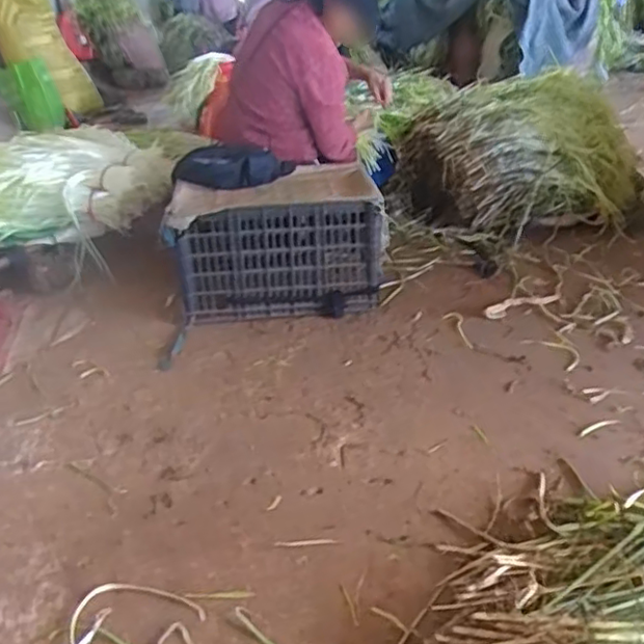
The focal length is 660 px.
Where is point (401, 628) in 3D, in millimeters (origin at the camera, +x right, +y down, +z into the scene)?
(107, 413, 893)

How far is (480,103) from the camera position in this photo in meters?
2.152

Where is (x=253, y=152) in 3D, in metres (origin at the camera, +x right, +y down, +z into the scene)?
(-0.186, -0.465, 1.816)

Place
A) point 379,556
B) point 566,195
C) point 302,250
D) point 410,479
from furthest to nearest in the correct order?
point 566,195 → point 302,250 → point 410,479 → point 379,556

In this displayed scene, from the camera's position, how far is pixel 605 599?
84.1cm

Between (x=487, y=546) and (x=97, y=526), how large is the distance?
0.621 meters

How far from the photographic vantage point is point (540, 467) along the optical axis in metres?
1.174

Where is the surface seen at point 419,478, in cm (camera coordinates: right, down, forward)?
(17.0, 27.4, 116.4)

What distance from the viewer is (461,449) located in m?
1.225

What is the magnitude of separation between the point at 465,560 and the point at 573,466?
32.4 centimetres

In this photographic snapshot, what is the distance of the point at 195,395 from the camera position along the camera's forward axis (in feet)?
4.627

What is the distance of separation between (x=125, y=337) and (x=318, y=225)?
0.549m

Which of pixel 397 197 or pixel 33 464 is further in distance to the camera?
pixel 397 197

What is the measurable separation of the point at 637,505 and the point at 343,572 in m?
0.487

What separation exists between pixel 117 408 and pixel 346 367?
1.628ft

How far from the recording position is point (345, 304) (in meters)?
1.695

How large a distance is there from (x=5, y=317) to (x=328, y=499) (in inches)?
46.28

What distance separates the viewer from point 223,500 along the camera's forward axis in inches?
44.34

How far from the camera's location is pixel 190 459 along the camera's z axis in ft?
4.028

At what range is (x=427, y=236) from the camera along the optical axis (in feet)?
7.034

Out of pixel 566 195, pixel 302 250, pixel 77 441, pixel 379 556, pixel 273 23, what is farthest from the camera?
pixel 566 195

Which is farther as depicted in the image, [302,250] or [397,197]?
[397,197]

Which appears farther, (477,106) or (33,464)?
(477,106)
